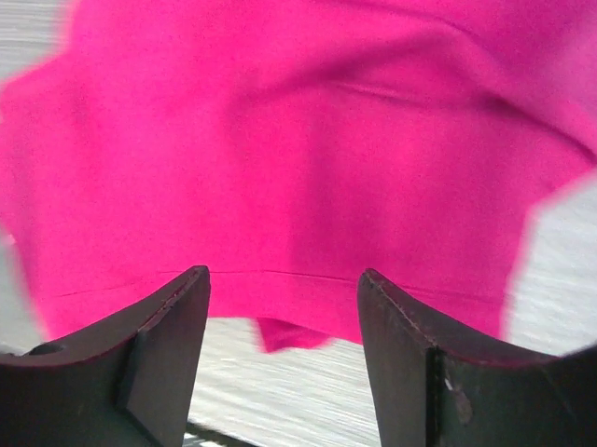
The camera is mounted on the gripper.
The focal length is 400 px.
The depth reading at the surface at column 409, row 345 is 8.6 cm.
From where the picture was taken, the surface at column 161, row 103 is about 26.7 cm away.
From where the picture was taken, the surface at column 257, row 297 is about 26.3 cm away.
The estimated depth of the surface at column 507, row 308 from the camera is 24.8 cm.
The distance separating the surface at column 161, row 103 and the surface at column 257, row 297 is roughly 14.4 cm.
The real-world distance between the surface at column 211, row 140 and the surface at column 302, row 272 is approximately 10.0 cm.
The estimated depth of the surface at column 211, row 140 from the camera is 25.2 cm.
